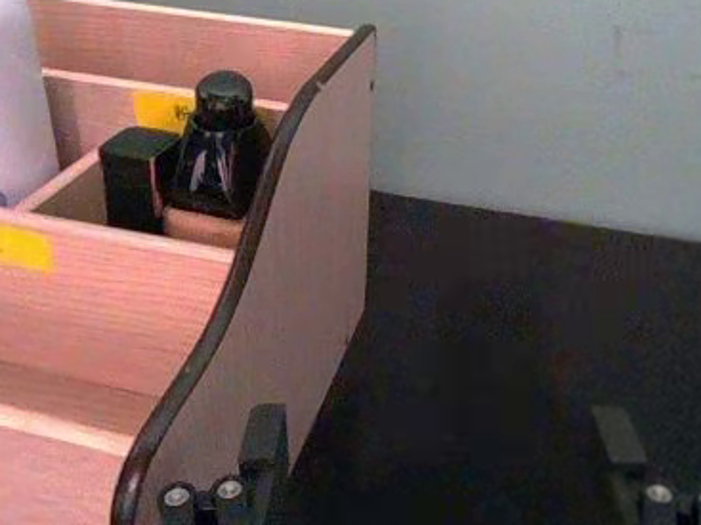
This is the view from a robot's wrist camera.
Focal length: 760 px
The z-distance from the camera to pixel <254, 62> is 29.8 centimetres.
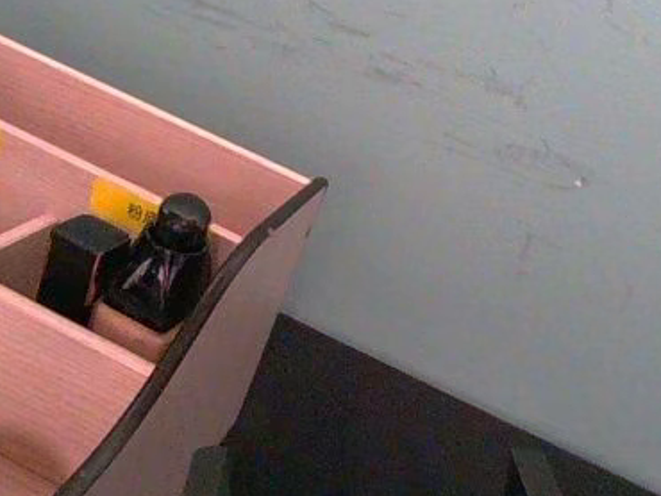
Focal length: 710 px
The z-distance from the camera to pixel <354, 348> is 44.8 centimetres.
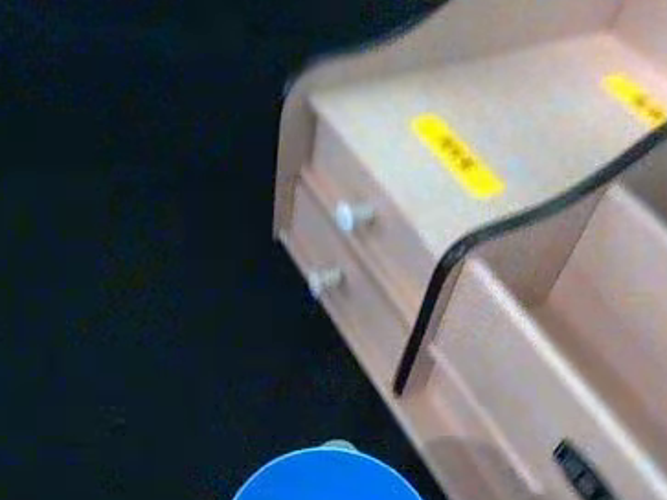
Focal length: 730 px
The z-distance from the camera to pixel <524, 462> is 24.1 centimetres.
